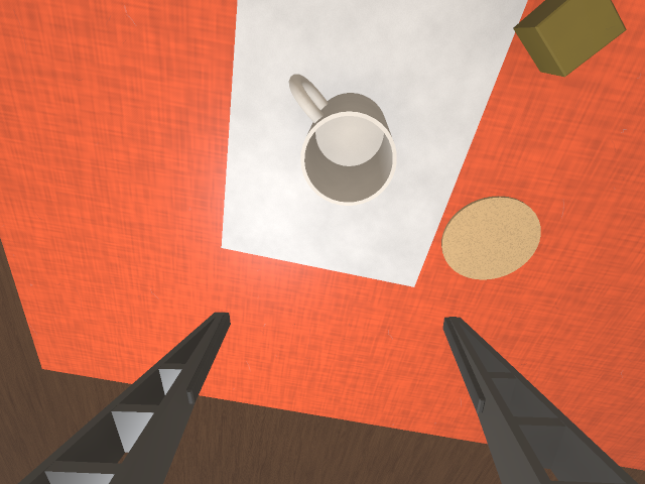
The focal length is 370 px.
What is the lateral distance, with direction, from the gripper tips to the coaster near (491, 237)? Right by 17 cm.
Say whether the cube is less than 70 cm from the pincer tips. Yes or no? Yes.
Is point (30, 144) inside 32 cm of the manipulator's finger tips? Yes or no? No.
What movement along the gripper's own three axes takes its tips to the mug? Right by 1 cm / up by 1 cm / forward by 28 cm.
